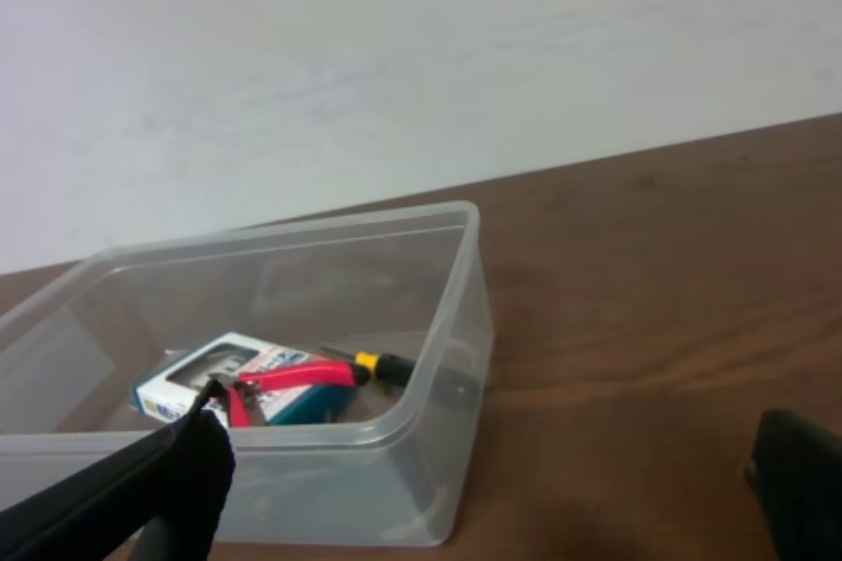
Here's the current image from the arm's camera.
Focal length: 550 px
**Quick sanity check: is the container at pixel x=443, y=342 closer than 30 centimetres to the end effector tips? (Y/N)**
Y

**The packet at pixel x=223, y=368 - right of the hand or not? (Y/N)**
N

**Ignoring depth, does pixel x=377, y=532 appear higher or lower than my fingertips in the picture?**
lower

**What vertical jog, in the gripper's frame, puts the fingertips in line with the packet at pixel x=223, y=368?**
15.3 centimetres down

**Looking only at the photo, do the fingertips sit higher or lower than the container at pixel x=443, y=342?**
lower

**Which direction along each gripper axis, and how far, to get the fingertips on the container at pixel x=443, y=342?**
2.0 centimetres to the left, 6.6 centimetres down, 13.4 centimetres forward

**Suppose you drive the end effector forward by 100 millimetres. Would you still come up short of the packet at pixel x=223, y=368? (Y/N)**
Y

